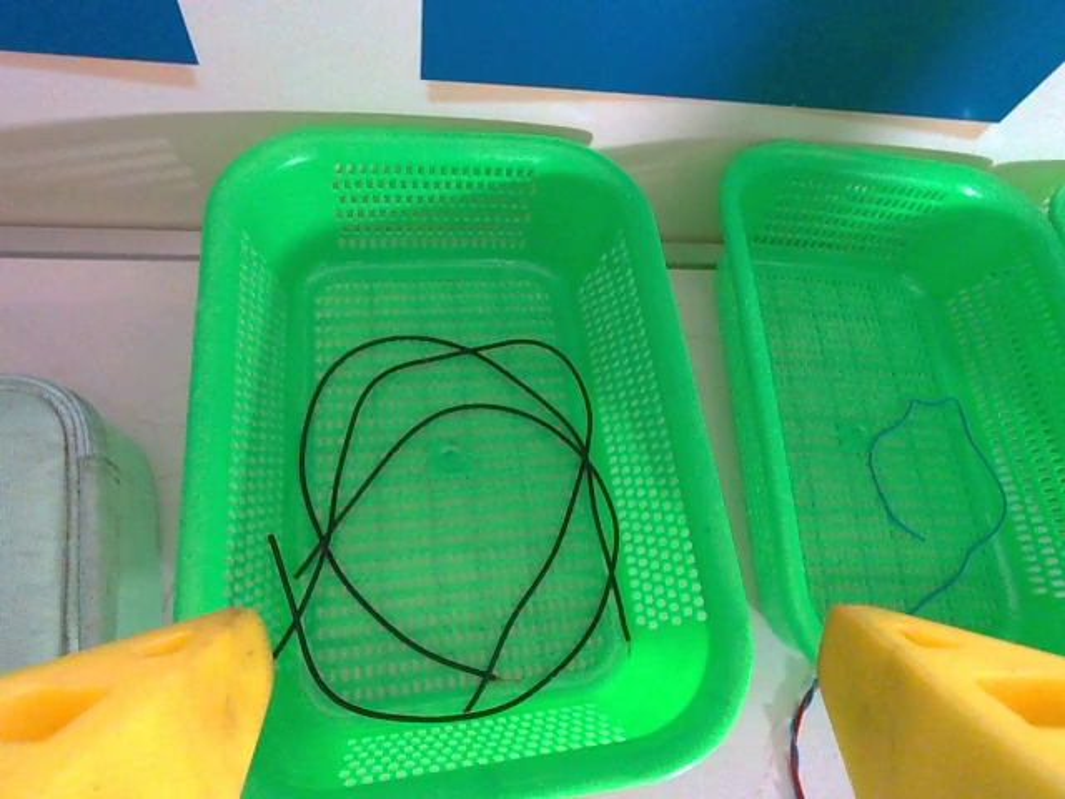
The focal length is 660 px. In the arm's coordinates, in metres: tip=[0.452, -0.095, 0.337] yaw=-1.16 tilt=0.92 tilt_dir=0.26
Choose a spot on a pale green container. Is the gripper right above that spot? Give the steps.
Pale green container: pixel (50, 516)
Going straight down, the gripper lands at: (439, 698)
Offset right in the image ≈ -0.186 m
Offset up in the image ≈ 0.073 m
Image right, in the arm's axes = (cos(yaw), sin(yaw)) = (cos(-1.16), sin(-1.16)) = (0.399, -0.917)
Image up, in the arm's axes = (-sin(yaw), cos(yaw)) = (0.917, 0.399)
Move = offset right * image right + offset up * image up = -0.186 * (0.399, -0.917) + 0.073 * (0.917, 0.399) = (-0.007, 0.200) m
Target = tip + move = (0.452, -0.095) + (-0.007, 0.200) = (0.445, 0.105) m
Distance to move = sqrt((-0.007)^2 + 0.200^2) = 0.200 m
Lined up (within 0.02 m)? 0.200 >= 0.02, so no
